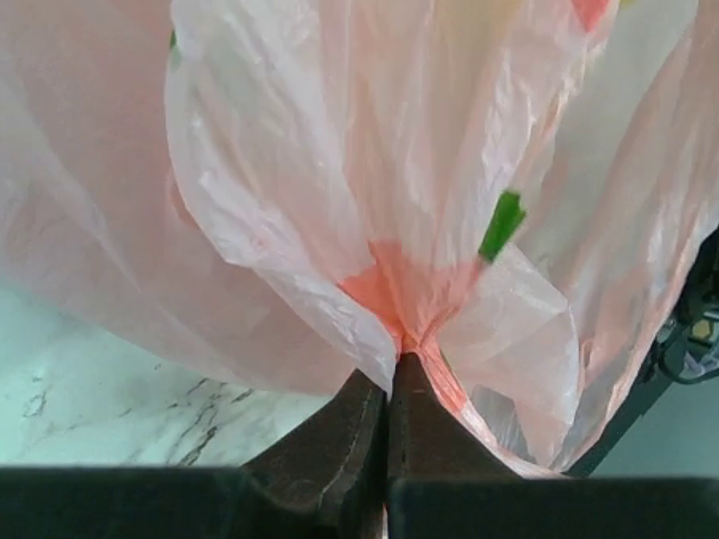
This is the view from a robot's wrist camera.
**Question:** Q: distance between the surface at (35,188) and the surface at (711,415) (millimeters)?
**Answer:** Estimated: 594 millimetres.

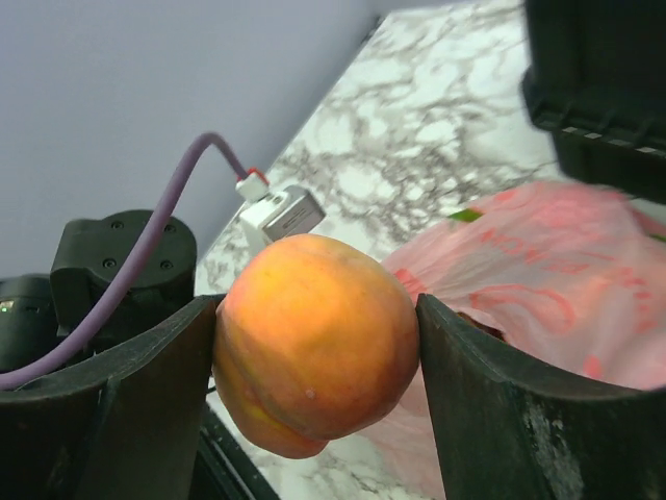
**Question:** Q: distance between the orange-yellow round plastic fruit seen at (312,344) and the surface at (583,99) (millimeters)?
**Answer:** Estimated: 293 millimetres.

